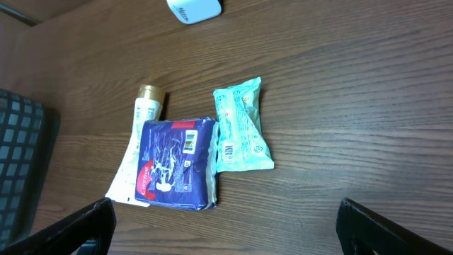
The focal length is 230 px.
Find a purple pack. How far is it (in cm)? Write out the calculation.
Location: (177, 171)
Edge pixels: (175, 208), (178, 121)
Apparent span = √((178 - 175)² + (208 - 121)²) = 87 px
Physical span ≈ 12.1 cm
Distance = focal length · physical span / apparent span = 230 · 12.1 / 87 = 32.0 cm
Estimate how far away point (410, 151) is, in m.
0.256
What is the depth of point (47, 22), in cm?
73.0
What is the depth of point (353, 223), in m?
0.082
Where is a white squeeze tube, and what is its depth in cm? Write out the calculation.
Location: (150, 99)
Edge pixels: (126, 203), (147, 85)
Apparent span = √((147 - 126)² + (203 - 85)²) = 120 px
Physical span ≈ 21.0 cm
Distance = focal length · physical span / apparent span = 230 · 21.0 / 120 = 40.2 cm
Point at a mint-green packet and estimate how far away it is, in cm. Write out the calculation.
Location: (244, 154)
Edge pixels: (239, 85), (245, 170)
Apparent span = √((245 - 239)² + (170 - 85)²) = 85 px
Physical span ≈ 12.1 cm
Distance = focal length · physical span / apparent span = 230 · 12.1 / 85 = 32.7 cm
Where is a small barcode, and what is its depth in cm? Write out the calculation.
Location: (191, 133)
Edge pixels: (188, 153), (191, 130)
Apparent span = √((191 - 188)² + (153 - 130)²) = 23 px
Physical span ≈ 3.2 cm
Distance = focal length · physical span / apparent span = 230 · 3.2 / 23 = 32.0 cm
